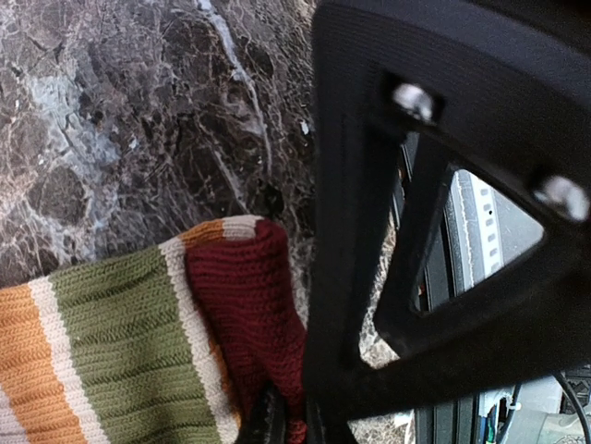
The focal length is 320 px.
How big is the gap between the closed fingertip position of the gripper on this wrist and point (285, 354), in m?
0.022

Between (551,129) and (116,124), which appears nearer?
(551,129)

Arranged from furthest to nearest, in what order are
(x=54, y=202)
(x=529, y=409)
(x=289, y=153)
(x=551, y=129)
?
(x=529, y=409)
(x=289, y=153)
(x=54, y=202)
(x=551, y=129)

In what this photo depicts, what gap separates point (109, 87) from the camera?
0.080 meters

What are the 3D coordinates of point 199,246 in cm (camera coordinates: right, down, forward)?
(-2.4, 0.6, 8.5)

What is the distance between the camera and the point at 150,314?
7.6 cm

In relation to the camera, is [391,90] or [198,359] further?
[198,359]

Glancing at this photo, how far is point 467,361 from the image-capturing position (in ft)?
0.130

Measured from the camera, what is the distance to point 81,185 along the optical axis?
74 mm

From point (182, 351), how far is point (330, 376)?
0.134 feet

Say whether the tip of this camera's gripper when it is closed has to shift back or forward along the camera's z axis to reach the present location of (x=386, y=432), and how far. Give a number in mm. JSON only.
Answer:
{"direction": "forward", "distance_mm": 34}

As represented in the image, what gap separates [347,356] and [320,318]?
1.1 centimetres

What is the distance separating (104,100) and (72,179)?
26mm

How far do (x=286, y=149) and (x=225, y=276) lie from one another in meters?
0.053

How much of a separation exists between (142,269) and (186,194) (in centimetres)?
2.6

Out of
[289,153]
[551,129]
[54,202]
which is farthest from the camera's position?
[289,153]

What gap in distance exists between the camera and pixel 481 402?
0.593 feet

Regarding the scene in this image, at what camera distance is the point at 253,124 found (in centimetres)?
10.6

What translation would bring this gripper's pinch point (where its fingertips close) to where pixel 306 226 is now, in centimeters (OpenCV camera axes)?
(0.4, -5.3, 2.1)

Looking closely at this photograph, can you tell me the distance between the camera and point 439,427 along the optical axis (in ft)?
0.494

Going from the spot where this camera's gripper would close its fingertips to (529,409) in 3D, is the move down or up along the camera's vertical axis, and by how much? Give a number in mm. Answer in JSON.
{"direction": "down", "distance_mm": 159}

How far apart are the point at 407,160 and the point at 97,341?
0.497 feet

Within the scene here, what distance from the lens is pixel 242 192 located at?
3.99 inches

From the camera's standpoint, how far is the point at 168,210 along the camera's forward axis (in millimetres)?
88

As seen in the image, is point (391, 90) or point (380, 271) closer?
point (391, 90)

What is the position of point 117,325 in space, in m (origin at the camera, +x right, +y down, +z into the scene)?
(-0.044, 0.026, 0.070)

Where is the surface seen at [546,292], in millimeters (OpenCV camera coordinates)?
(36, 10, 33)
